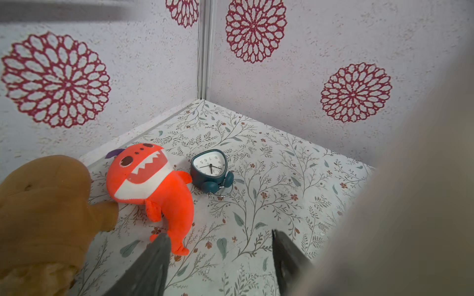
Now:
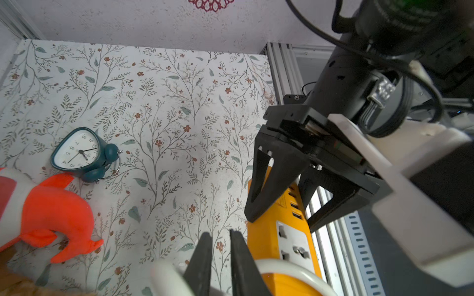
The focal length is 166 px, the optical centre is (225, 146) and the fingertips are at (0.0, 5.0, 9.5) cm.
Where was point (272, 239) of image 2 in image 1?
out of view
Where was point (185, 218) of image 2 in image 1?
[273, 292]
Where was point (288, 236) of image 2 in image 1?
out of view
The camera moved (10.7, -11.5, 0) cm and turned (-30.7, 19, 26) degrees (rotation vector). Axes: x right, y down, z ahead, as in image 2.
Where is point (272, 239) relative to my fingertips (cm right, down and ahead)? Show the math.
Same point in image 1: out of view, so can't triangulate
Depth ≈ 13.1 cm
Right of the camera ≈ 3.7 cm
Down from the camera ≈ 6.9 cm
Offset = (right, down, depth) - fingertips = (3.7, 6.9, 13.1) - (0.0, 5.0, 9.5) = (3.7, 1.9, 3.6) cm
Would the fingertips close on that exact spot? no
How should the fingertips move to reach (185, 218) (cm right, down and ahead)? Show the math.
Same point in image 1: (273, 292)
Lens distortion: small
Corrected for the turn = (273, 292) rotated by (30.7, -19, -26) degrees = (239, 161)
Shift in y = 161 - 218 = -57 px
Pixels from centre = 161 - 146 = 15 px
Depth = (focal length · move down - pixels from centre · move ahead) / shift = (166 · (-11.5) - 15 · 0) / (-57) = (-1909 - 0) / (-57) = -1909 / (-57) = 33.5 cm
Right of the camera ≈ -8.1 cm
Down from the camera ≈ 13.7 cm
Offset = (right, down, depth) - fingertips = (-8.1, 13.7, 33.5) - (0.0, 5.0, 9.5) = (-8.1, 8.7, 24.0) cm
Would the fingertips close on that exact spot? no
